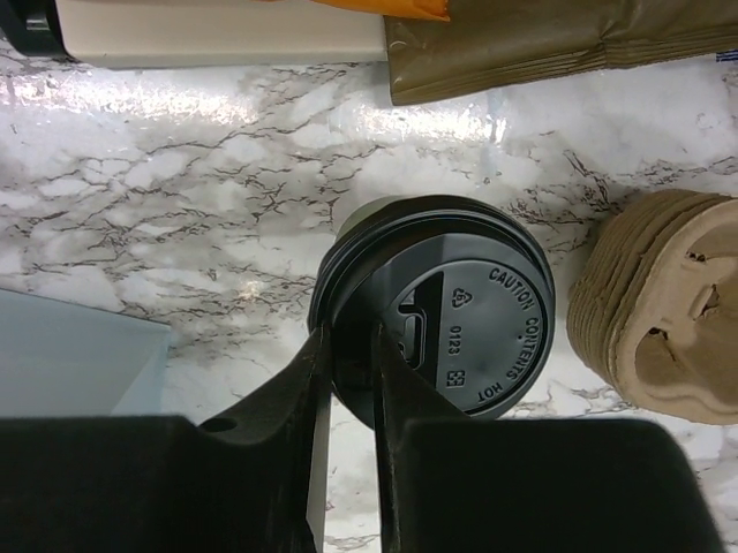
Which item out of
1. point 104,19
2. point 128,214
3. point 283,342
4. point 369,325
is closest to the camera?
point 369,325

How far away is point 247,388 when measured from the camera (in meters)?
0.282

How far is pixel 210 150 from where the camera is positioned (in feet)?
0.779

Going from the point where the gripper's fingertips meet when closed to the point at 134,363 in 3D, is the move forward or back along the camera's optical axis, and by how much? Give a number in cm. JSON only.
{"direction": "forward", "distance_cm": 6.9}

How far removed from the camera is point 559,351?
0.978 ft

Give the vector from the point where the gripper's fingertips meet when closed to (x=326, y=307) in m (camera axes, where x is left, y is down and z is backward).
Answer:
(0.009, -0.011, 0.002)

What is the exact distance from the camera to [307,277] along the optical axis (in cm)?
26.4

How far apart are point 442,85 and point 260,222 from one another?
0.119 metres

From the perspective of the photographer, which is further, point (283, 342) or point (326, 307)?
point (283, 342)

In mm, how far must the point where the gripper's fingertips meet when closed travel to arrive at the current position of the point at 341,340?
6

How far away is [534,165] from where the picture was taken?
0.258 m

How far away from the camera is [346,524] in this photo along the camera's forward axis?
32.4 cm

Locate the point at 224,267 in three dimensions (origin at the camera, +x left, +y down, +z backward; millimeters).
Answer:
(84, -6, -257)

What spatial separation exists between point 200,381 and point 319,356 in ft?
0.627

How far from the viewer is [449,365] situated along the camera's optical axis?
0.158 metres

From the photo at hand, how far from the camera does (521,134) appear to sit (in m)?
0.252

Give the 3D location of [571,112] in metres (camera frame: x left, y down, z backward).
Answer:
(-0.111, -0.093, -0.251)

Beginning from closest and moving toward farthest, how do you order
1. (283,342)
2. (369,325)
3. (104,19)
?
(369,325) → (104,19) → (283,342)

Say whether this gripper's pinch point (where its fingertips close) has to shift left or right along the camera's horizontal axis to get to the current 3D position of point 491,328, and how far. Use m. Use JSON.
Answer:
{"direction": "right", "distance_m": 0.047}

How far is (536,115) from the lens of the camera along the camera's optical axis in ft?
0.820

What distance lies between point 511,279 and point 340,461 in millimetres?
212

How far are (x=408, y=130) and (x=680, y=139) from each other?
0.163 meters

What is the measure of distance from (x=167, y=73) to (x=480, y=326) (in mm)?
196

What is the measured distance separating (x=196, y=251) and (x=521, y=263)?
0.182m

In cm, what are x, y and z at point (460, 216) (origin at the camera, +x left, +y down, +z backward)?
(-2.8, -2.0, -14.5)

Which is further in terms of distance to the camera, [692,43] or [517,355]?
[692,43]

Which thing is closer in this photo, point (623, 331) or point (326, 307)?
point (326, 307)
